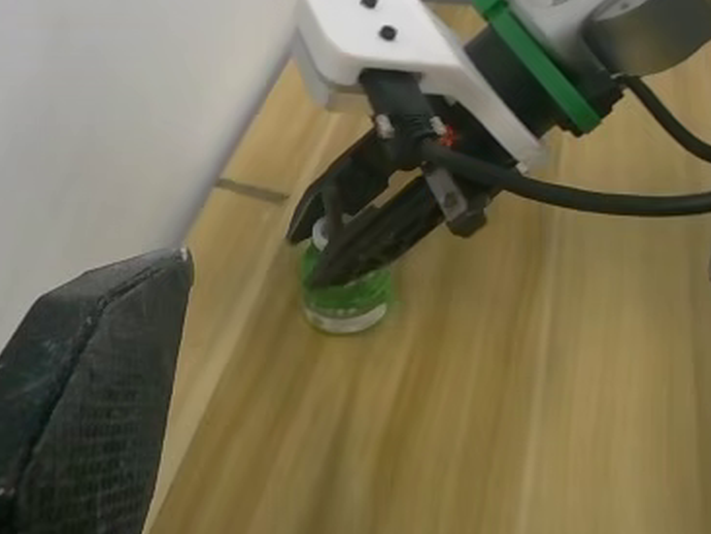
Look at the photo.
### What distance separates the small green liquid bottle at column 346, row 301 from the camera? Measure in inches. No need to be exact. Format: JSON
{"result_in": 14}

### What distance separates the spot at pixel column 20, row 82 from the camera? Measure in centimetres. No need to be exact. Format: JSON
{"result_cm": 29}

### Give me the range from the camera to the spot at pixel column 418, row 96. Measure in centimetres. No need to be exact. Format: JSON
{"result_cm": 25}

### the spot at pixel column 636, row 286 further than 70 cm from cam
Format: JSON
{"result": false}

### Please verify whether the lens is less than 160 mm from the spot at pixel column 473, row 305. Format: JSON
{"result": false}

